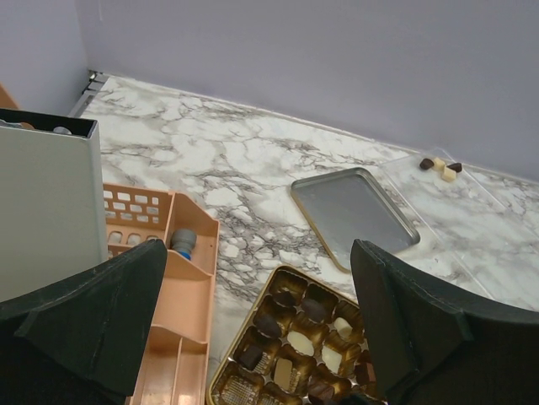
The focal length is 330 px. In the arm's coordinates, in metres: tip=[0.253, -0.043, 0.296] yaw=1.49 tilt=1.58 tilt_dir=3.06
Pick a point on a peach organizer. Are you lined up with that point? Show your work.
Peach organizer: pixel (141, 214)
Spot straight below the gripper: (203, 379)
Error right in the image ~ -0.107 m
Error up in the image ~ 0.193 m
Image right, in the arm's axes = (cos(yaw), sin(yaw)) = (cos(1.49), sin(1.49)) = (0.081, 0.997)
Image up, in the arm's axes = (-sin(yaw), cos(yaw)) = (-0.997, 0.081)
Move = error right * image right + error up * image up = -0.107 * (0.081, 0.997) + 0.193 * (-0.997, 0.081) = (-0.201, -0.091) m
Goal = tip + move = (0.253, -0.043) + (-0.201, -0.091) = (0.052, -0.134) m
Distance to move = sqrt((-0.201)**2 + (-0.091)**2) = 0.221 m
Lined up (within 0.02 m)? 0.221 >= 0.02, so no
